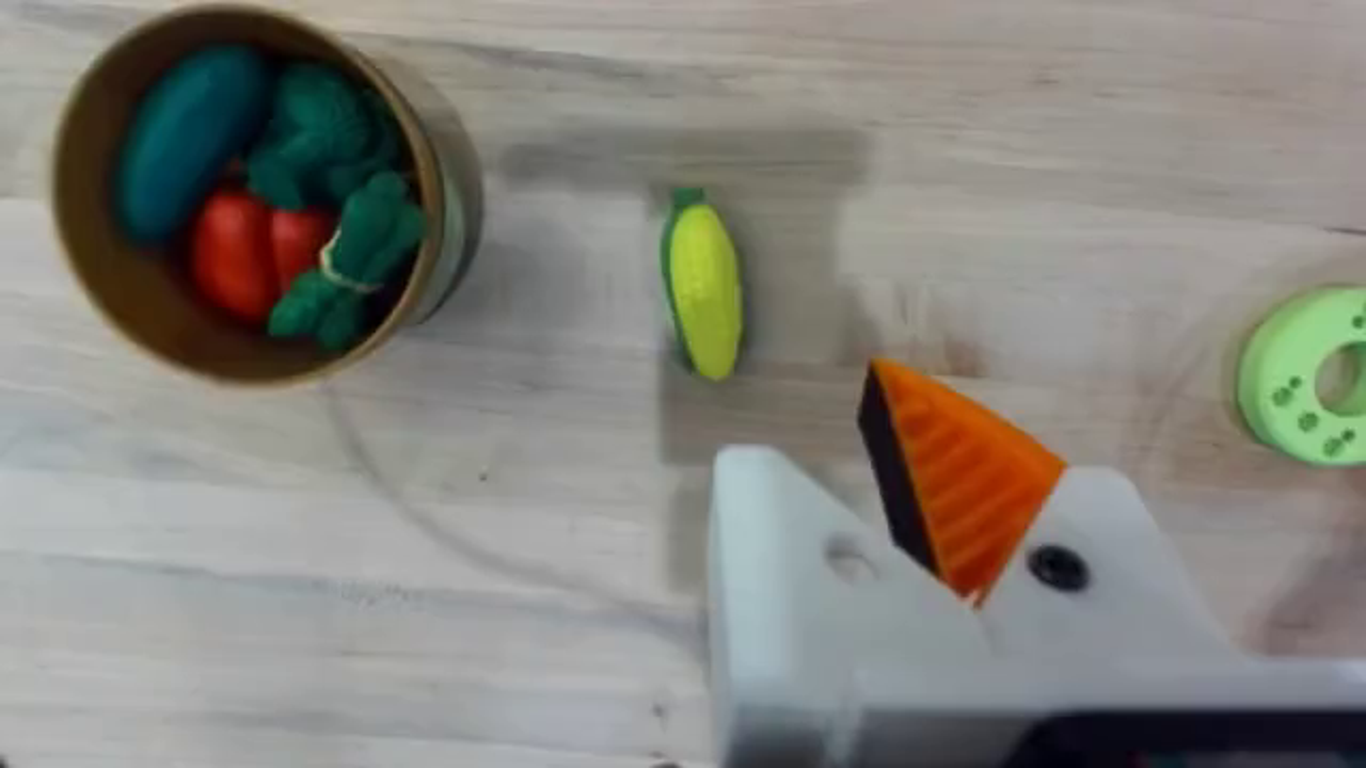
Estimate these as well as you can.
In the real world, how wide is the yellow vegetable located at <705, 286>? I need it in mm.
36 mm

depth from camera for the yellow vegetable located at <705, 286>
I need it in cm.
35.9 cm

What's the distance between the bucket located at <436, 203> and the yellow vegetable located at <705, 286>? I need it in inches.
4.9 in

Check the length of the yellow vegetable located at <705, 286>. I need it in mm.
90 mm

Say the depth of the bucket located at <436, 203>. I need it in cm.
30.2 cm

